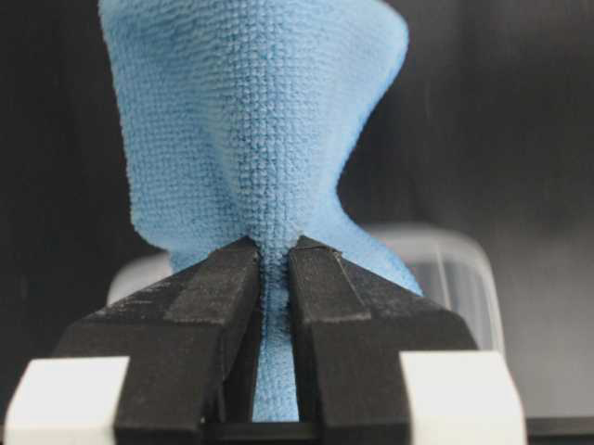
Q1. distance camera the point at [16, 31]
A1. 336 mm

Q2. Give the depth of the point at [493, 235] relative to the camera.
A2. 358 mm

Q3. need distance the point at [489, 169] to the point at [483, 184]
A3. 10 mm

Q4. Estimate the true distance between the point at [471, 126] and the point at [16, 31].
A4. 269 mm

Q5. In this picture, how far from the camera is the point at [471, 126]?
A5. 347 mm

